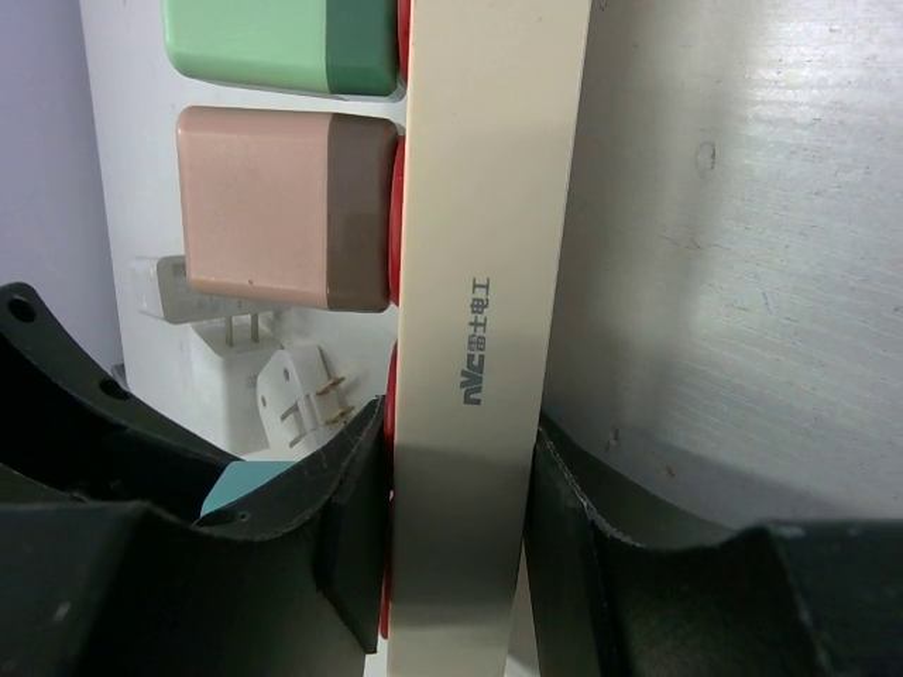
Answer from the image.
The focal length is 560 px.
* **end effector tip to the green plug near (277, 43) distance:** 94 millimetres
